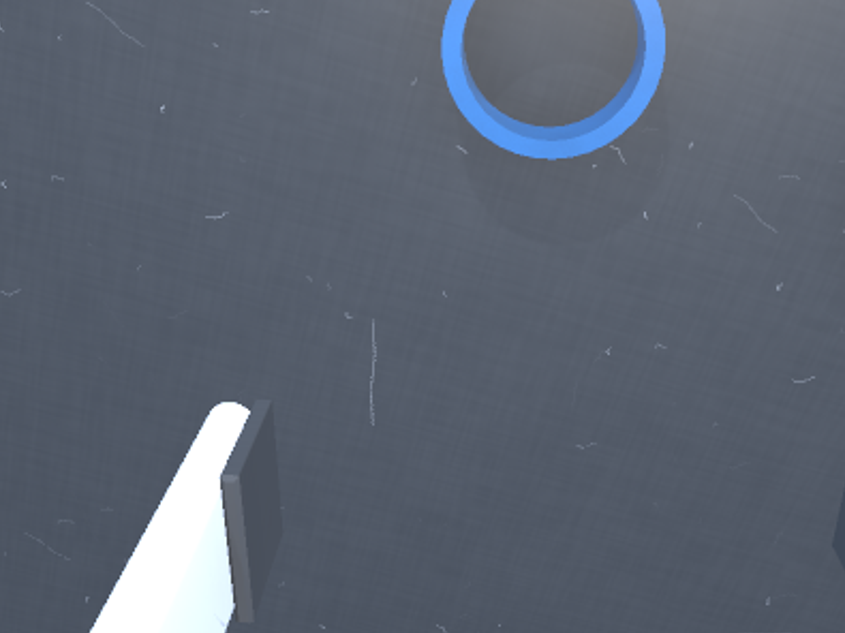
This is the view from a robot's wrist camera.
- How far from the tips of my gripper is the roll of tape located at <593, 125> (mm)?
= 291
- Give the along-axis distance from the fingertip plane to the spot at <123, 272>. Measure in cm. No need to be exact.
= 31
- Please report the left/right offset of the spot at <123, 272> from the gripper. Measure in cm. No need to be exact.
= left: 19
